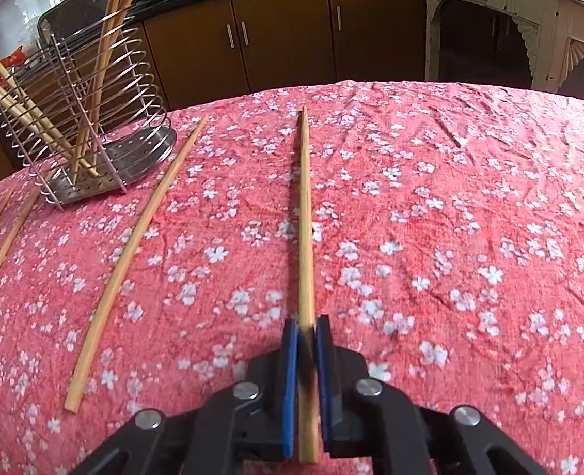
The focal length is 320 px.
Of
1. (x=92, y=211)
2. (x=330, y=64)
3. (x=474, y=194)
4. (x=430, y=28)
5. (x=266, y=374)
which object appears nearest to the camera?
(x=266, y=374)

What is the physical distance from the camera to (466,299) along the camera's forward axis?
0.13 m

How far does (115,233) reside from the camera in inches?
7.72

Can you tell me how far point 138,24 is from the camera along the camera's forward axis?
0.98 meters

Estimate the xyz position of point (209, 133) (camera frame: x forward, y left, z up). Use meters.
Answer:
(0.269, 0.074, 0.094)

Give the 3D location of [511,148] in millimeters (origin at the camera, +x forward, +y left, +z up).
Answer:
(208, -178, 75)

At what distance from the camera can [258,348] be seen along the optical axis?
0.421ft

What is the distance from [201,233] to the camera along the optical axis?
0.18 meters

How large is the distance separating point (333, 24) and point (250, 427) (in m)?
1.37

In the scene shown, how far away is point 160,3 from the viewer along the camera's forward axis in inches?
38.86

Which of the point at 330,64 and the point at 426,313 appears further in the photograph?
the point at 330,64

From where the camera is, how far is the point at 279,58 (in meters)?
1.18

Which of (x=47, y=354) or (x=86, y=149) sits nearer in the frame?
(x=47, y=354)

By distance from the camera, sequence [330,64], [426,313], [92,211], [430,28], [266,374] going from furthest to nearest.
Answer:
[330,64], [430,28], [92,211], [426,313], [266,374]

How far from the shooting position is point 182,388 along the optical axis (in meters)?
0.12

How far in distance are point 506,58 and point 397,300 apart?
4.402ft

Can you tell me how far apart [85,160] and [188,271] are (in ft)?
0.55

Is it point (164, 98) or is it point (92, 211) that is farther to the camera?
point (164, 98)

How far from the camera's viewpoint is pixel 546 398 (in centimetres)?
8.7

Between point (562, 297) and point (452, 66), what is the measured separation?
3.705 feet

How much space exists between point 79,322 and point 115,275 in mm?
37

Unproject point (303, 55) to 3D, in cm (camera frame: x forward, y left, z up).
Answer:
(117.7, -4.1, 76.6)

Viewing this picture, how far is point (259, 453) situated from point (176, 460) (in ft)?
0.07
